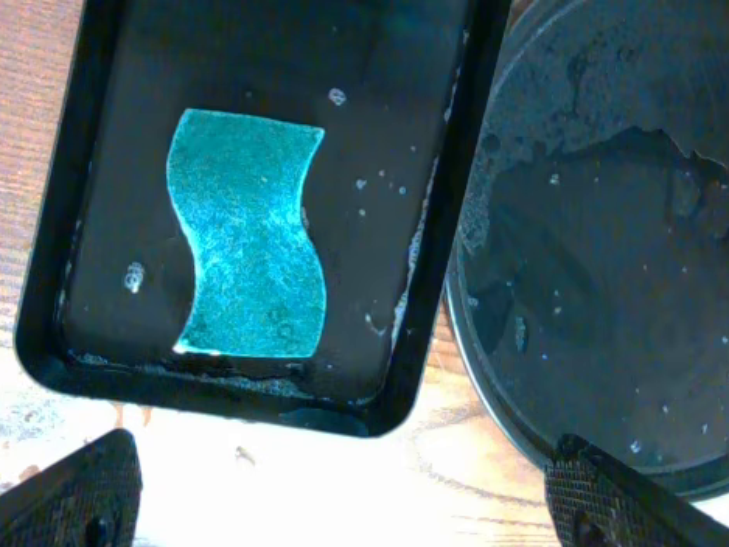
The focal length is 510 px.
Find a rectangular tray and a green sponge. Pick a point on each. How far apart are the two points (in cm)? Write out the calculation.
Rectangular tray: pixel (249, 56), depth ≈ 25.8 cm
Green sponge: pixel (238, 156), depth ≈ 26.0 cm
Difference in the image plane ≈ 5.1 cm
Depth difference = 26.0 - 25.8 = 0.2 cm
Distance = sqrt(difference in the image plane^2 + depth difference^2) = sqrt(5.1^2 + 0.2^2) = 5.1 cm
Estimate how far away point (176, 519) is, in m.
0.275
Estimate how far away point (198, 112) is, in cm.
25.3
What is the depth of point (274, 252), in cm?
27.0
